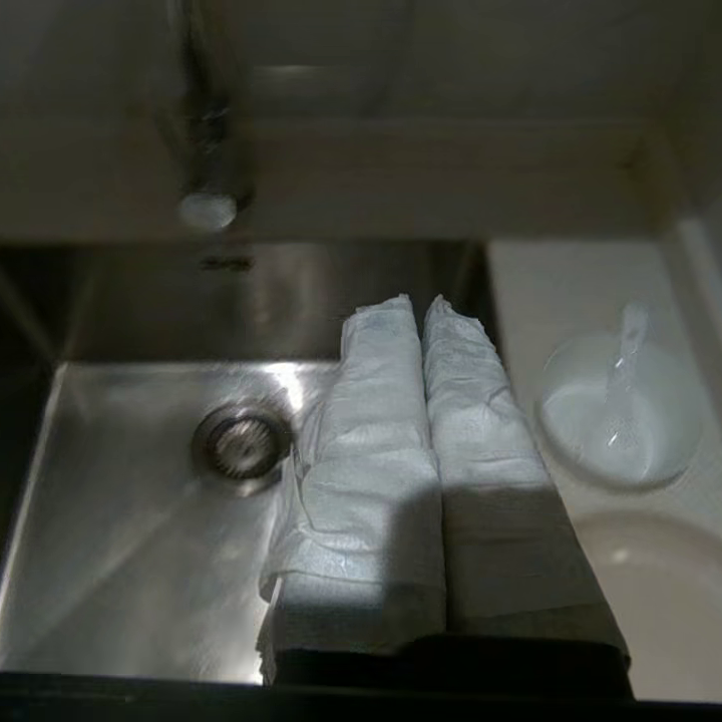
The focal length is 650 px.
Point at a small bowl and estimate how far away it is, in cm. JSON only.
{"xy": [575, 374], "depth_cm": 51.8}
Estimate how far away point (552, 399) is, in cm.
50.7
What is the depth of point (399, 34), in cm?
57.8
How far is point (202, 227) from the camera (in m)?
0.61
